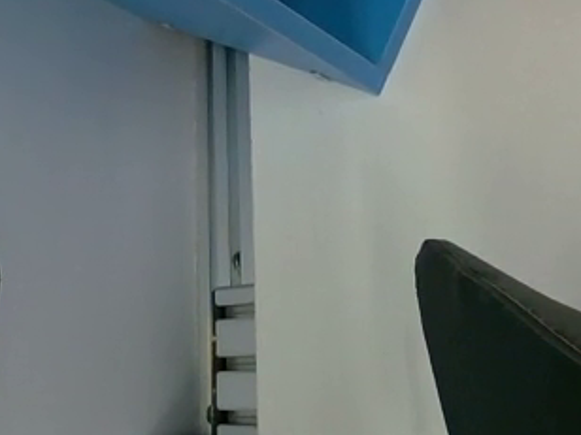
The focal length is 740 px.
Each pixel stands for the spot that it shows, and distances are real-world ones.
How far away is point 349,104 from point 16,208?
185 mm

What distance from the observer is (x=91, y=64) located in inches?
16.85

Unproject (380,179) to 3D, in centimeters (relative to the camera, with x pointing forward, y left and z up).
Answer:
(37.8, -4.4, 1.9)

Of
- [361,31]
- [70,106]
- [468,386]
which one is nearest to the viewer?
[468,386]

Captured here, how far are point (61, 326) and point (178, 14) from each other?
0.180 m

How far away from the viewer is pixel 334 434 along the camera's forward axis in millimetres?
370

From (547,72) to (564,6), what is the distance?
0.031 m

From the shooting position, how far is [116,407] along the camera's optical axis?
1.384 ft

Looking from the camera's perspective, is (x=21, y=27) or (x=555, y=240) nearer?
(x=555, y=240)

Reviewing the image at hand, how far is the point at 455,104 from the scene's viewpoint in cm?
36.2

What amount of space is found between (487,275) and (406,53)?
27.6cm

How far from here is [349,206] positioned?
385 millimetres

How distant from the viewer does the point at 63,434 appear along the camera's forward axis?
388 millimetres

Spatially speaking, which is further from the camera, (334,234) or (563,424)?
(334,234)

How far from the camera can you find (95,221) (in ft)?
1.381

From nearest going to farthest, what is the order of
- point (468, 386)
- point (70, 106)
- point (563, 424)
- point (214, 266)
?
point (563, 424) < point (468, 386) < point (70, 106) < point (214, 266)

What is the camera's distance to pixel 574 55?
335 mm

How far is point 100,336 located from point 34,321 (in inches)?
1.89

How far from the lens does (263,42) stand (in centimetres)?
34.8

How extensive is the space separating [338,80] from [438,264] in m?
0.256

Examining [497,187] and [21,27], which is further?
[21,27]

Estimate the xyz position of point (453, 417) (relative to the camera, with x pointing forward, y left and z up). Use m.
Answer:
(0.133, -0.027, -0.034)

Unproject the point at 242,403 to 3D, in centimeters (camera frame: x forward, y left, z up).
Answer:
(42.0, 2.8, -10.4)
